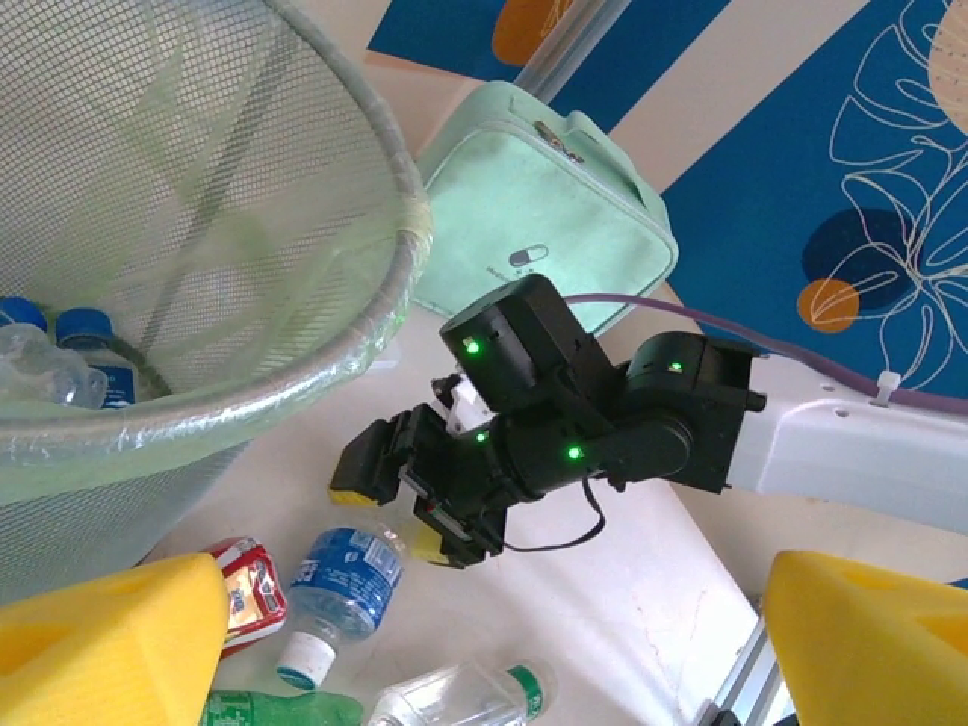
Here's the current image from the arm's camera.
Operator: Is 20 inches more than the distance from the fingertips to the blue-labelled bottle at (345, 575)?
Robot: Yep.
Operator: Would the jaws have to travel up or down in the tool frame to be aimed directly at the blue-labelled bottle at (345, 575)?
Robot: Down.
